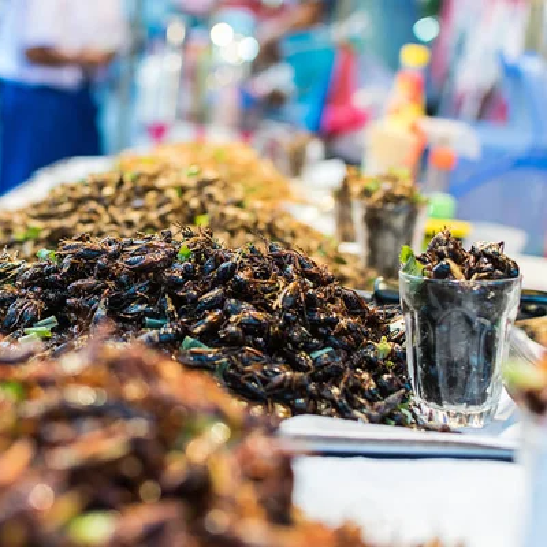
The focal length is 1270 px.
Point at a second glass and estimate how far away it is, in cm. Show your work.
Position in the image: (458, 345)
Edge pixels: (457, 425), (458, 281)
Span in pixels = sqrt((458 - 457)**2 + (425 - 281)**2) = 144 px
True span ~ 9.8 cm
Distance from the camera = focal length * true span / span in pixels = 1270 * 9.8 / 144 = 86.4 cm
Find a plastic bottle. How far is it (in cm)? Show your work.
Position in the image: (401, 118)
Edge pixels: (384, 171), (420, 45)
Span in pixels = sqrt((420 - 384)**2 + (171 - 45)**2) = 131 px
True span ~ 15.5 cm
Distance from the camera = focal length * true span / span in pixels = 1270 * 15.5 / 131 = 150.3 cm
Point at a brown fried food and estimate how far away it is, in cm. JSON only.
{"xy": [178, 316], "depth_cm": 86.3}
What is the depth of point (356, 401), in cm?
85.0
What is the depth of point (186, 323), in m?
0.858
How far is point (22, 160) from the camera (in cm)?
201.4
